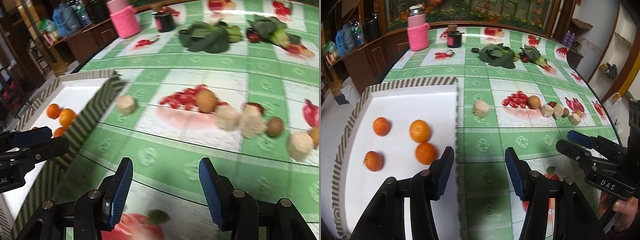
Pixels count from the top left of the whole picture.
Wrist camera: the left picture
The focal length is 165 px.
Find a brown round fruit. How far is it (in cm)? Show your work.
Position in the image: (205, 100)
Edge pixels: (200, 90), (212, 112)
Size in the image = sqrt((212 - 200)^2 + (112 - 90)^2) = 25 px
Actual size: about 3.0 cm
Distance from the camera = focal length * actual size / size in the image = 165 * 3.0 / 25 = 19.8 cm
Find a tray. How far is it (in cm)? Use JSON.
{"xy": [87, 108], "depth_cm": 22.3}
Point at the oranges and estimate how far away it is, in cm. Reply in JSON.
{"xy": [67, 117], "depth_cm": 23.9}
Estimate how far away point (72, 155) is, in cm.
20.6
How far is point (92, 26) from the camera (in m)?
1.238
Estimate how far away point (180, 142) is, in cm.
18.5
